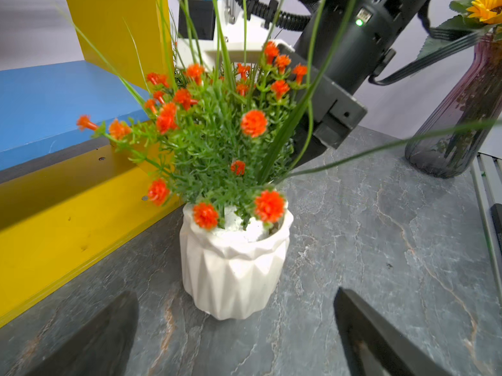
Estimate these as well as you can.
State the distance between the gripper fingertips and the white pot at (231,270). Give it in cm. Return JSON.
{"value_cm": 5.2}
